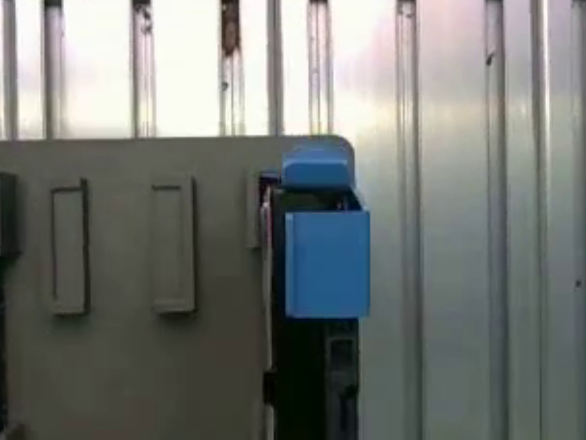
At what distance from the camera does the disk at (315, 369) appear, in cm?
19.2 cm.
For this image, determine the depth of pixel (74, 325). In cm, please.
33.5 cm.
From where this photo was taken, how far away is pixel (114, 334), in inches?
13.2 in.
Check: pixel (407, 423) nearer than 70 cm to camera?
Yes.
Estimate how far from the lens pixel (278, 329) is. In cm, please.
19.1 cm.
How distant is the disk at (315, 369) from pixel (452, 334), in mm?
174 mm.
